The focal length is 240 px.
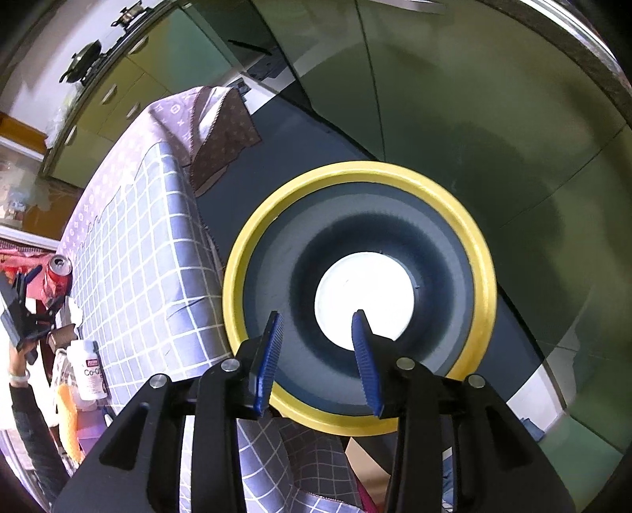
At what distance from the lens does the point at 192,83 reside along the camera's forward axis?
3.564 ft

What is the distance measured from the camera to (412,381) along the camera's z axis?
0.215 feet

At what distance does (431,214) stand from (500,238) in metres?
0.413

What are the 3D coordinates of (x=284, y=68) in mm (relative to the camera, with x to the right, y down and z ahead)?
(-175, -1136, 1106)

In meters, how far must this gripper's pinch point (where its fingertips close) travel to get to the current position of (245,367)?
0.058

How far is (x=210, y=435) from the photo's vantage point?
45 mm

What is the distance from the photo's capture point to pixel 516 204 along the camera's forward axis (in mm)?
309

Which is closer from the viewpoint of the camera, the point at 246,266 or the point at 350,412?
the point at 350,412

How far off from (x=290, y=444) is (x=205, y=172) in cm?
50.3

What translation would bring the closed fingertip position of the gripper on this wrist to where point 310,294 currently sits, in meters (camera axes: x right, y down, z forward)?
(-0.005, -0.002, 0.117)

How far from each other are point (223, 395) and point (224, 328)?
0.162 m

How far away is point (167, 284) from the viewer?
0.183m

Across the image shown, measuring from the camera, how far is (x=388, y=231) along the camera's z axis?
0.706 feet

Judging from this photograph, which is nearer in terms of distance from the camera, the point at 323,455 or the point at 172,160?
the point at 172,160

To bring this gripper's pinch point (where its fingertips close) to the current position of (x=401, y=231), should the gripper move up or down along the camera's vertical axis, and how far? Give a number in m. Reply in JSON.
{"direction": "up", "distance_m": 0.062}

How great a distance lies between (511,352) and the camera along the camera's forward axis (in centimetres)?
62.0

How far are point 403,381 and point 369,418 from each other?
0.136 m

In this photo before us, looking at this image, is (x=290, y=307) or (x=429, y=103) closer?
(x=290, y=307)

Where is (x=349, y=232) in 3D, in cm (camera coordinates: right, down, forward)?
(3.4, -2.6, 22.9)

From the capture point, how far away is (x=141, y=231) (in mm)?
207

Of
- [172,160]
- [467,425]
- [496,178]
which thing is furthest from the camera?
[496,178]

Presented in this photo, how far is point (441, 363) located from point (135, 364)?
299mm

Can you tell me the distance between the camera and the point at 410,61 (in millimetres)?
270

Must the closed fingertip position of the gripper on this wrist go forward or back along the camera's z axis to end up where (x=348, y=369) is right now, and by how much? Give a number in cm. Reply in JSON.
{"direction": "forward", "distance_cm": 8.1}

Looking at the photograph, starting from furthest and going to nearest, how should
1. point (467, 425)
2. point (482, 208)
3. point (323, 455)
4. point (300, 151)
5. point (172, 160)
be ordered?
point (300, 151), point (482, 208), point (323, 455), point (172, 160), point (467, 425)

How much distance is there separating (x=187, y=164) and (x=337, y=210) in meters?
0.208

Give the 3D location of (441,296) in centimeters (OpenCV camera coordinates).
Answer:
(11.1, 3.2, 18.9)
